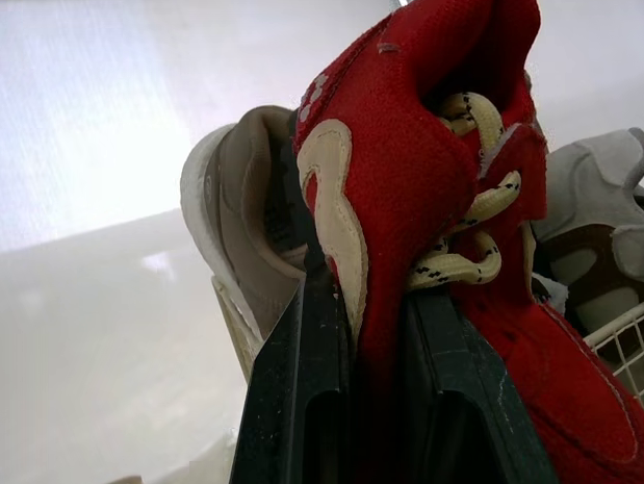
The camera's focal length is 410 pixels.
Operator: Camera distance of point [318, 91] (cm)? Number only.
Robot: 9.9
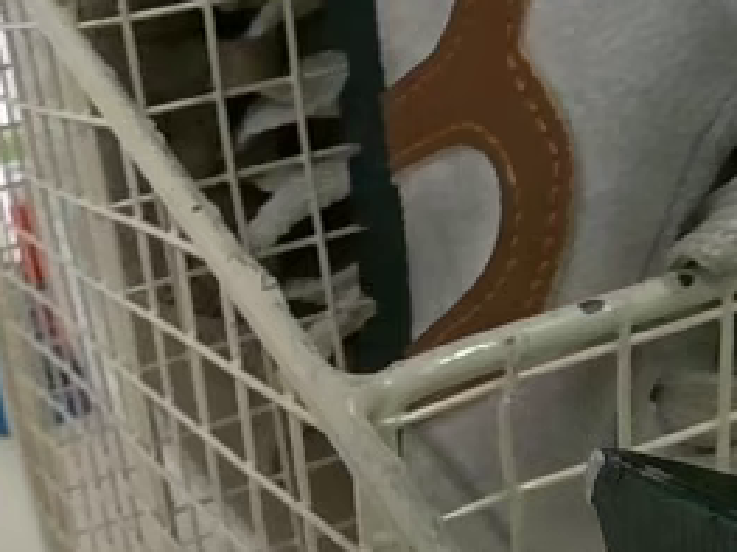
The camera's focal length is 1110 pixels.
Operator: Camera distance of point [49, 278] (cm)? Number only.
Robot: 19.7
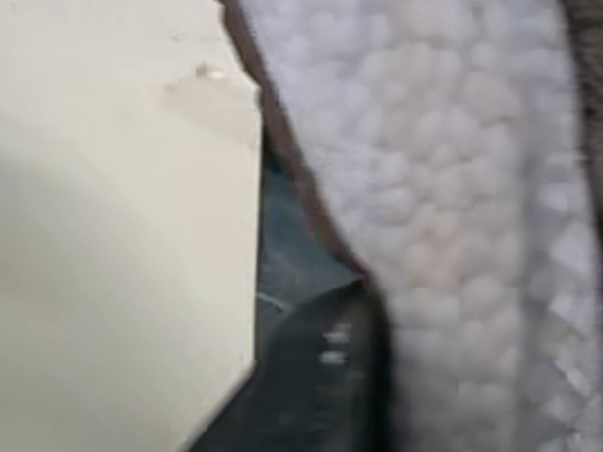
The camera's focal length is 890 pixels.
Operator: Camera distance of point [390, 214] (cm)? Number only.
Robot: 8.2
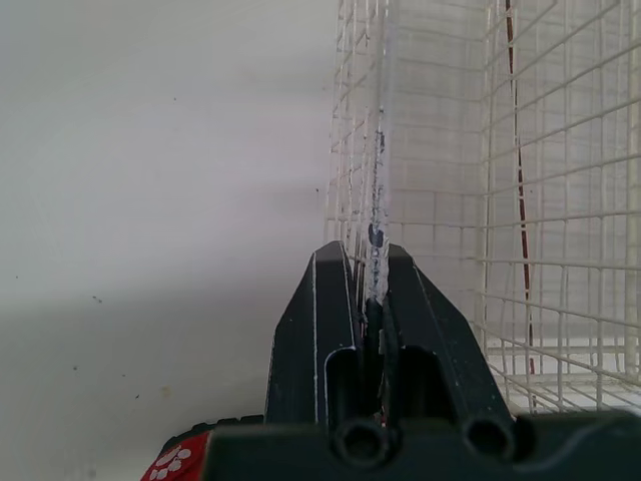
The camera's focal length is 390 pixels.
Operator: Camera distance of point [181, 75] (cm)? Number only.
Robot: 16.1
